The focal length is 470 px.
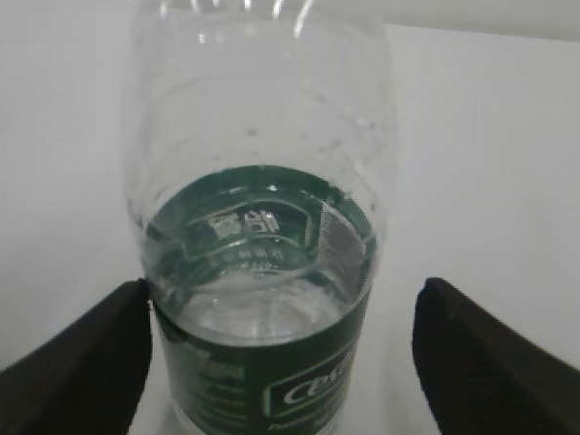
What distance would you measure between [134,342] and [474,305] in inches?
2.91

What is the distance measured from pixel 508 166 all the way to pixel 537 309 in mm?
96

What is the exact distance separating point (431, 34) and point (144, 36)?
0.230 m

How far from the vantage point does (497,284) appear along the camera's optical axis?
0.212 m

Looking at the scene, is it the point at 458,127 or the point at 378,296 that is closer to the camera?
the point at 378,296

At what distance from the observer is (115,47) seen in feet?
1.155

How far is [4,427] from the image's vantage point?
6.3cm

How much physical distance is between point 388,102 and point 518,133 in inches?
3.17

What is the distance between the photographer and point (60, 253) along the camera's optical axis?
0.707ft

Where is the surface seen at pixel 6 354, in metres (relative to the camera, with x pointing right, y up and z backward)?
(-0.107, -0.051, -0.181)

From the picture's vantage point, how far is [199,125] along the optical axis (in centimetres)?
28.8

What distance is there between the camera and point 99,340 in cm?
8.9

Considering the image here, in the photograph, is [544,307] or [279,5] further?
[279,5]

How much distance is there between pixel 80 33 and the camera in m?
0.367

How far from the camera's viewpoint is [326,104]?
12.11 inches

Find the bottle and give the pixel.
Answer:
(261,272)

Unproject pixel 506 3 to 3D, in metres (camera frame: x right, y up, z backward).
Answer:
(0.179, 0.177, -0.390)

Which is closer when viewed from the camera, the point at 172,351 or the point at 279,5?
the point at 172,351
